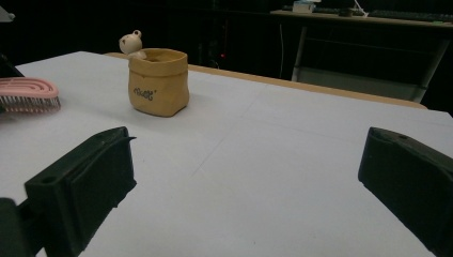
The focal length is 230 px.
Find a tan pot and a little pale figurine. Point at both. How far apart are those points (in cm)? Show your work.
Tan pot: pixel (157, 73), depth ≈ 28.9 cm
Little pale figurine: pixel (130, 45), depth ≈ 28.9 cm
Gap in the image plane ≈ 4.8 cm
Depth gap = 28.9 - 28.9 = 0.0 cm
Straight-line distance = √(gap in the image plane² + depth gap²) = √(4.8² + 0.0²) = 4.8 cm
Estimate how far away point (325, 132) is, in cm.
30.3
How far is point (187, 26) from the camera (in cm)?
152.6
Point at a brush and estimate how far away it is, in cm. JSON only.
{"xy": [29, 93], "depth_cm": 29.6}
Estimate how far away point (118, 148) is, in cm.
7.7
